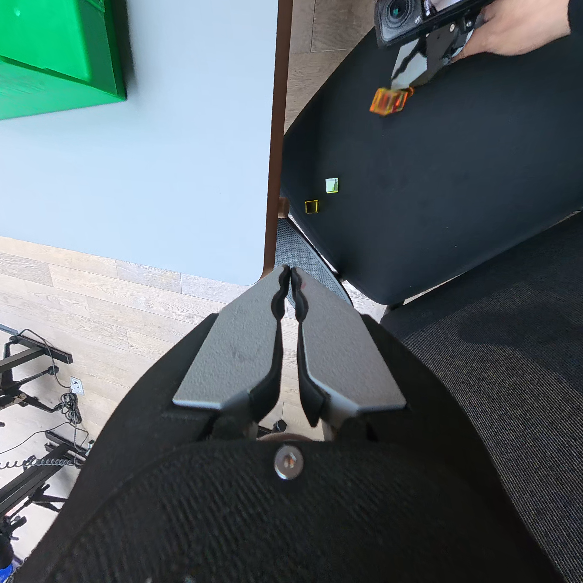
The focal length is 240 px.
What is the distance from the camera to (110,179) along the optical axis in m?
0.296

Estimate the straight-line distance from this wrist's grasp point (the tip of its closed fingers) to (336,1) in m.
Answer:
1.094

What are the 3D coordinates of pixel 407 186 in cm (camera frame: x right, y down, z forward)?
(22.4, -20.2, 47.0)

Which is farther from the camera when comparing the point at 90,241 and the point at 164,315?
the point at 164,315

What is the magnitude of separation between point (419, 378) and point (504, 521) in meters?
0.031

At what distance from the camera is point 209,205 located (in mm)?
264

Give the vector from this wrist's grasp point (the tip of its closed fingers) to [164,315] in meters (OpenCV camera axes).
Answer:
(-0.734, 0.152, 1.259)

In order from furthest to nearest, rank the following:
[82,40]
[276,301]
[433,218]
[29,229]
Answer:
[433,218] → [29,229] → [82,40] → [276,301]

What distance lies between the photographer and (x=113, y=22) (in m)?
0.233

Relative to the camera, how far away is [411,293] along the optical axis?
1.793 ft

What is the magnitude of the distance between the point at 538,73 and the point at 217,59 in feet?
1.564

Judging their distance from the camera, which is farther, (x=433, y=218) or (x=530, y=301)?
(x=433, y=218)

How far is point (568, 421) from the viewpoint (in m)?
0.213

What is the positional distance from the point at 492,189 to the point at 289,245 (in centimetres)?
38.0

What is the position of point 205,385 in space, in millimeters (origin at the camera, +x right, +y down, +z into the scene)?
(-24, 27, 69)

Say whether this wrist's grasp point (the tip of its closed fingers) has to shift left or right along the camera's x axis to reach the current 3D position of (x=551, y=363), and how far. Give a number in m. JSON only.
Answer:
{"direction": "right", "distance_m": 0.268}

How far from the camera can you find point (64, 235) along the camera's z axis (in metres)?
0.352

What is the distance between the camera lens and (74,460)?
7.231 ft

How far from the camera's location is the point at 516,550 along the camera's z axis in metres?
0.042

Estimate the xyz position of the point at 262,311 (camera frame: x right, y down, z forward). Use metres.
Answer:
(-0.012, 0.008, 0.097)

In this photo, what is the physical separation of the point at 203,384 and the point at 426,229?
53.4cm

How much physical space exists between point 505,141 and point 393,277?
0.286 m

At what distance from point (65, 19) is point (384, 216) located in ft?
1.652

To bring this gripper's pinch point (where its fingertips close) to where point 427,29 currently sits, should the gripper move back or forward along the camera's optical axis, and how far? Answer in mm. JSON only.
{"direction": "forward", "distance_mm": 99}

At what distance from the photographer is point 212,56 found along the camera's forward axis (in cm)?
22.0

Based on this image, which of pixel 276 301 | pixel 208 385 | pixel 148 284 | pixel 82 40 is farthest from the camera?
pixel 148 284
